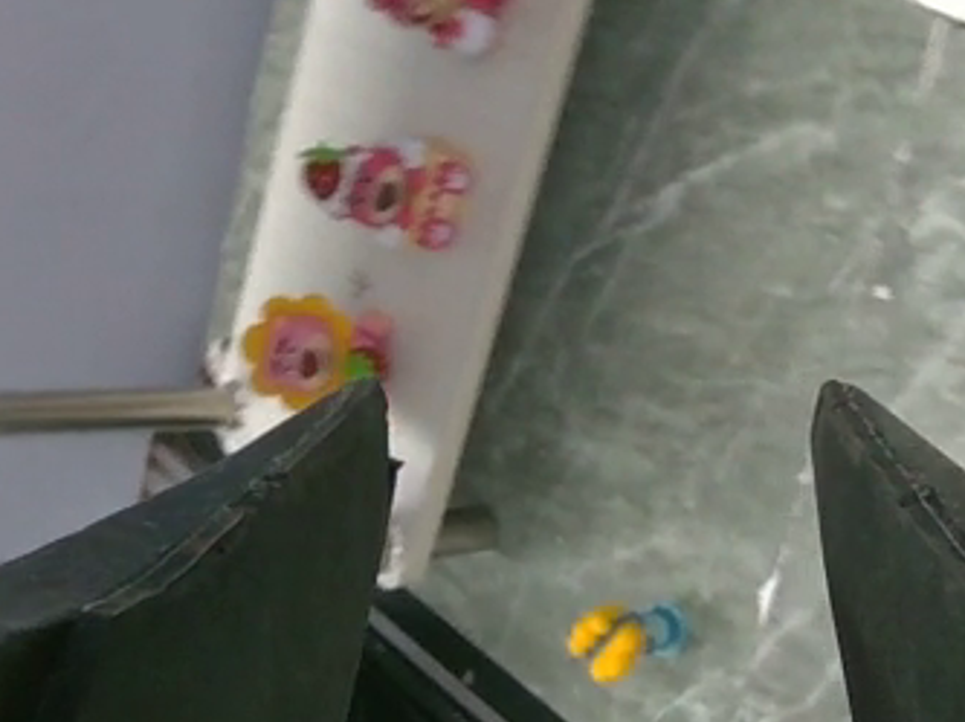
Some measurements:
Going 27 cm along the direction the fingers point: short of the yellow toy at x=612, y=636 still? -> nope
